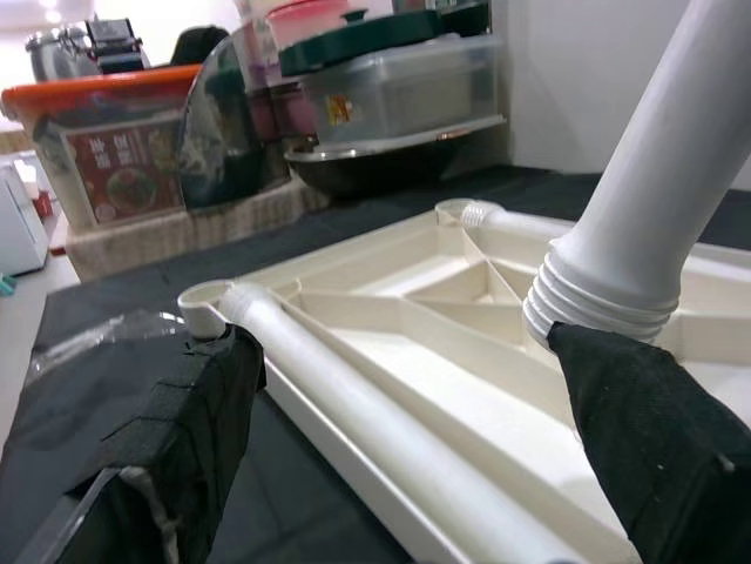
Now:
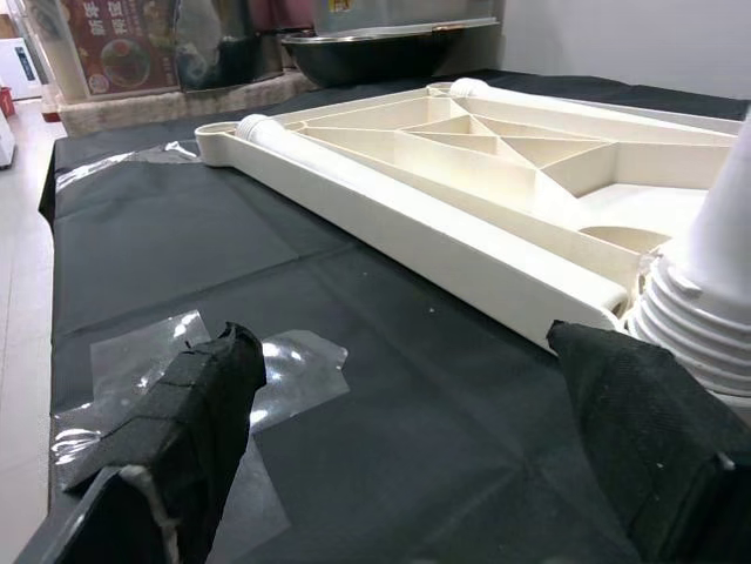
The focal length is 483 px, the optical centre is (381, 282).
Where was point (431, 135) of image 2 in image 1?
[442, 305]
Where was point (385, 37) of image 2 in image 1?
[388, 149]
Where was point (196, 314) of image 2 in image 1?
out of view
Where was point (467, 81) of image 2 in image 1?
[481, 205]
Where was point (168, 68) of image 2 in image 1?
[174, 190]
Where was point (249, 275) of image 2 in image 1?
out of view
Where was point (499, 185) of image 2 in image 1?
[531, 389]
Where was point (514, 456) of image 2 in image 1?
out of view
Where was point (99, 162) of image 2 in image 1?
[76, 339]
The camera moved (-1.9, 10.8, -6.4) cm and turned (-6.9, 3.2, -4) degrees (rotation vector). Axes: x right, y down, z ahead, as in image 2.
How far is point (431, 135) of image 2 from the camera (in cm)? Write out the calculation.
In image 1: (442, 305)
Lens distortion: small
With the camera's turn undone = (442, 305) rotated by (6.9, -3.2, 4) degrees = (415, 250)
Parallax in y = 250 − 135 = 115 px
Pixels from centre = 250 − 282 = -32 px
Depth = (focal length × move down − pixels from centre × move ahead) ÷ parallax = (483 × 10.8 − (-32) × (-6.4)) ÷ 115 = (5216.4 − 204.8) ÷ 115 = 5011.6 ÷ 115 = 43.6 cm
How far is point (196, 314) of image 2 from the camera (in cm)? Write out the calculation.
In image 1: out of view, so can't triangulate
Estimated depth ≈ 26.4 cm
